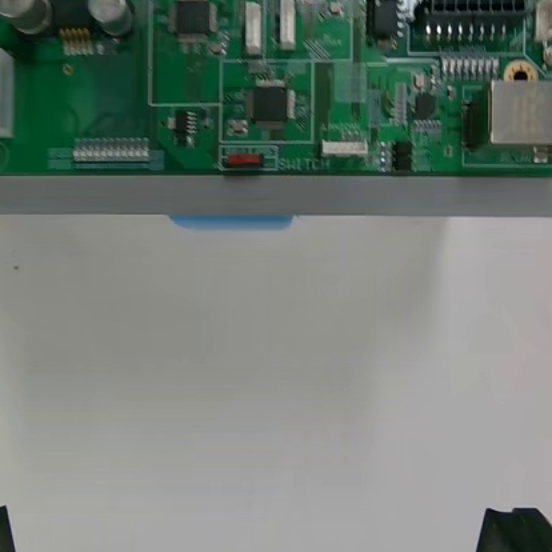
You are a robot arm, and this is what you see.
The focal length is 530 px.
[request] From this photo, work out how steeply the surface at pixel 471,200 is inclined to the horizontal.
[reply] 8°.
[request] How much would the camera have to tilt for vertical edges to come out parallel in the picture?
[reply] 90°.
